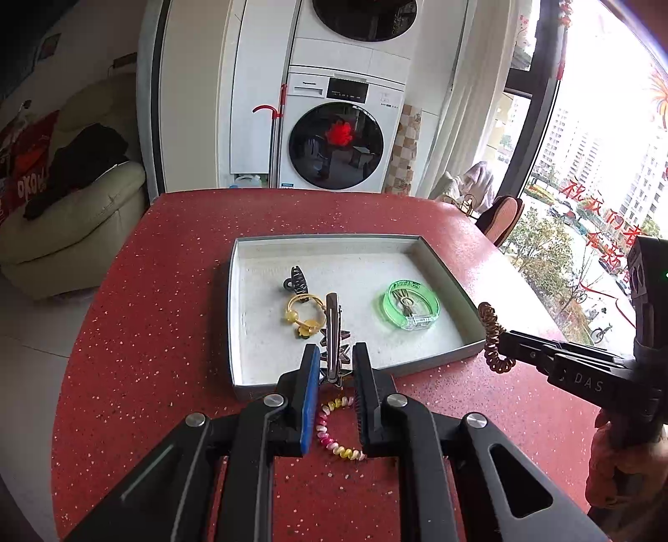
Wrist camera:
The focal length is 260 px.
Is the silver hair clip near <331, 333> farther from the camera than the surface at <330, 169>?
No
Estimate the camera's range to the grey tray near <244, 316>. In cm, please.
27.6 cm
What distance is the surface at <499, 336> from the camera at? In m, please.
0.175 m
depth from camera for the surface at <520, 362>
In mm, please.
284 mm
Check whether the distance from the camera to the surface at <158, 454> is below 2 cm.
No
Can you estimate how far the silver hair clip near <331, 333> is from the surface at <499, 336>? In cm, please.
14.2 cm
